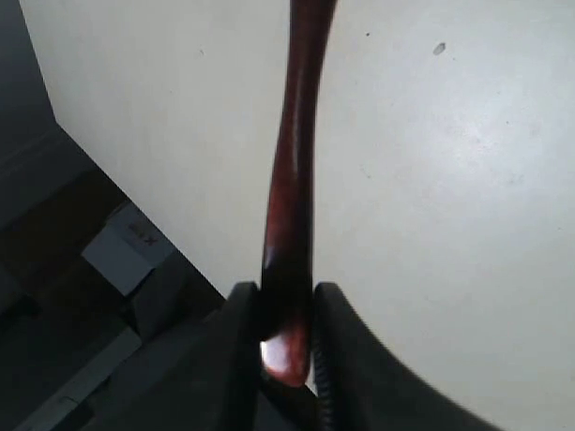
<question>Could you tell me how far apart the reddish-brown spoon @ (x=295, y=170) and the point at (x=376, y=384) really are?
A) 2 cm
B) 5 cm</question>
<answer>B</answer>
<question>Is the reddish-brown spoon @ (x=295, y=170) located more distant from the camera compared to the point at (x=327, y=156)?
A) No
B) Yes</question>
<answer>A</answer>
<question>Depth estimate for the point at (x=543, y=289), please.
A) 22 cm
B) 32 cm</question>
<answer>A</answer>
